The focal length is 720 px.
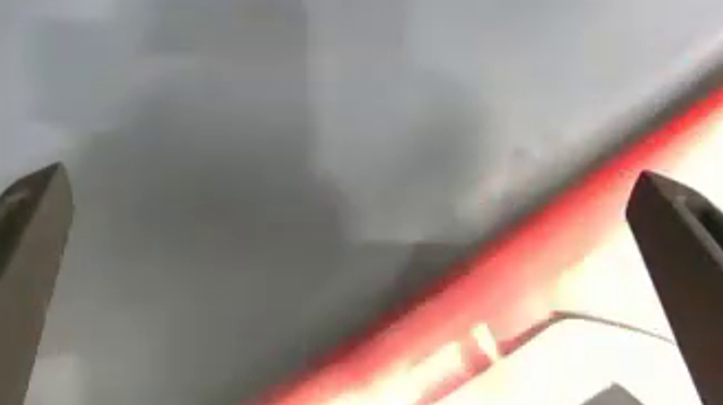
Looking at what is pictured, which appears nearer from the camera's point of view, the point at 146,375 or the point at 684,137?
the point at 146,375

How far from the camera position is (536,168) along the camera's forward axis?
17.7 centimetres

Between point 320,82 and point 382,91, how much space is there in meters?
0.015

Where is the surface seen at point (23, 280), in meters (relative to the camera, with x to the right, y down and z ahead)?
(-0.050, 0.012, 0.102)

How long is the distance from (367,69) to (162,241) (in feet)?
0.213

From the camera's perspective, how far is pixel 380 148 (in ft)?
0.576

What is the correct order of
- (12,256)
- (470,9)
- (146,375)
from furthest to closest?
(470,9)
(146,375)
(12,256)

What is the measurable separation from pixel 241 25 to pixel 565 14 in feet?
0.265

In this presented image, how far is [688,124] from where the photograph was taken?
187 mm

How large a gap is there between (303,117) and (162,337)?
0.062m

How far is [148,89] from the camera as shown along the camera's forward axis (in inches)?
6.85

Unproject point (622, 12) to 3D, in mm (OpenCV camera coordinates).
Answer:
(65, -47, 189)

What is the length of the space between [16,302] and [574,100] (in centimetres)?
13.6

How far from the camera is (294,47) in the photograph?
0.589 feet

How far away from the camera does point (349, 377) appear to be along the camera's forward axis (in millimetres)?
169

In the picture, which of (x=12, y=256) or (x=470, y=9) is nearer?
(x=12, y=256)

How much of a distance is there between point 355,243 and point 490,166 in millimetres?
37

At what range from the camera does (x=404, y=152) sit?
176 millimetres

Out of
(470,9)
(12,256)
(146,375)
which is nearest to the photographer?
(12,256)

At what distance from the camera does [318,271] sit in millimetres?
167

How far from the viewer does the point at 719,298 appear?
0.350ft

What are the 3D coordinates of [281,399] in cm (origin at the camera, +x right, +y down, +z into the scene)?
(-1.9, 4.5, 16.3)
